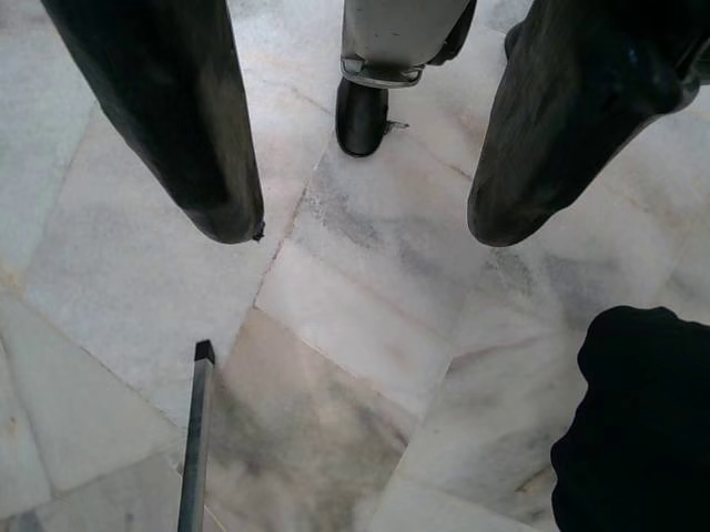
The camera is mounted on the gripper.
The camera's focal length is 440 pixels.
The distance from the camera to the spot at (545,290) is 65.3 cm.
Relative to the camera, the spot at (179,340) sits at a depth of 65.3 cm.
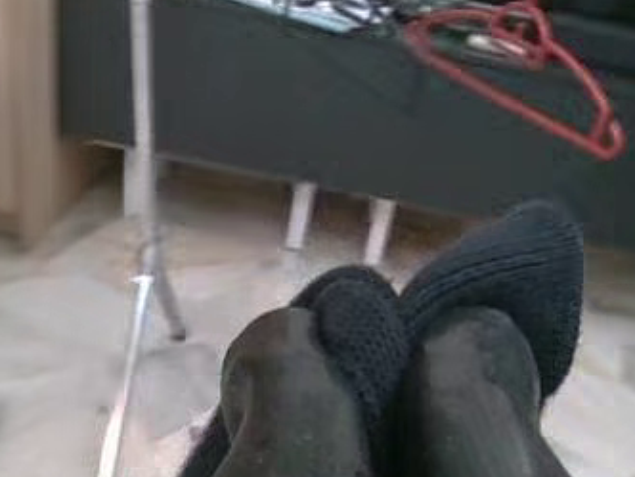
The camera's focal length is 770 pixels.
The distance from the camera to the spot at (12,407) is 116.1 cm.
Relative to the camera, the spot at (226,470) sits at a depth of 6.5 cm.
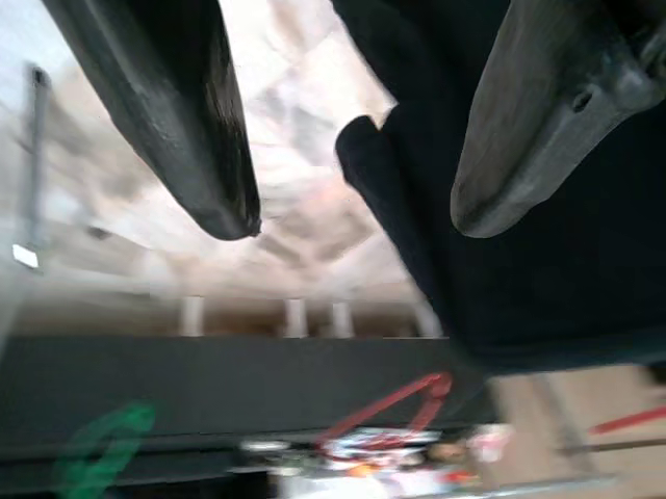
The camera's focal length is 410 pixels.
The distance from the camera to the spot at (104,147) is 95.1 cm.
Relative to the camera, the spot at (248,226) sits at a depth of 9.6 cm.
